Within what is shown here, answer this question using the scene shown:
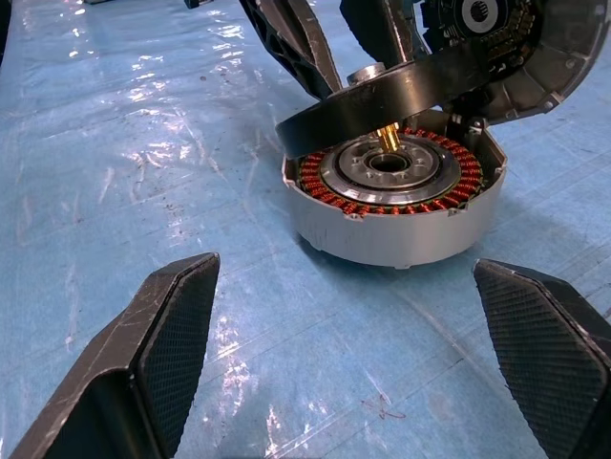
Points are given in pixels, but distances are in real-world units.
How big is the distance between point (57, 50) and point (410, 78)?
48.0 centimetres

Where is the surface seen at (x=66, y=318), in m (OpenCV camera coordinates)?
(-0.099, 0.036, 0.156)

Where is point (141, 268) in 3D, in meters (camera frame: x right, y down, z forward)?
(-0.075, 0.017, 0.174)

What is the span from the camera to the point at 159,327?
66 millimetres

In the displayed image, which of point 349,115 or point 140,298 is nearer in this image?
point 140,298

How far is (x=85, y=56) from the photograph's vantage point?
40.8cm

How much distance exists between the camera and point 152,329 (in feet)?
0.216

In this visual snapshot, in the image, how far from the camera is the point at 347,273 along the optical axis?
0.530 ft

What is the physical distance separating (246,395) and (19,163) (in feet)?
0.775

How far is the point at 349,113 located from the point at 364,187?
0.130ft

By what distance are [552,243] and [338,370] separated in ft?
0.369

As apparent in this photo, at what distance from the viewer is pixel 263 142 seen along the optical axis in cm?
24.4

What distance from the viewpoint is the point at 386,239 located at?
137 mm

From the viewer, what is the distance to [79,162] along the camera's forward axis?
0.809 feet

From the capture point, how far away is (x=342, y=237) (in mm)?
143

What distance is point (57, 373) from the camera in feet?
0.452

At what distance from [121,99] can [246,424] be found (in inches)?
11.43

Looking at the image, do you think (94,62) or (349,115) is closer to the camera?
(349,115)

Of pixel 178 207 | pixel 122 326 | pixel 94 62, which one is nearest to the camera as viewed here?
pixel 122 326

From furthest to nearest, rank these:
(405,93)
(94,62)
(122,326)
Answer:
(94,62)
(405,93)
(122,326)

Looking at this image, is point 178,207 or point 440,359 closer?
point 440,359

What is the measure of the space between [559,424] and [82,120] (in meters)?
0.333

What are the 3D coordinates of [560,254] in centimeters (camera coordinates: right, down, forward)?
(11.1, 1.0, 16.0)
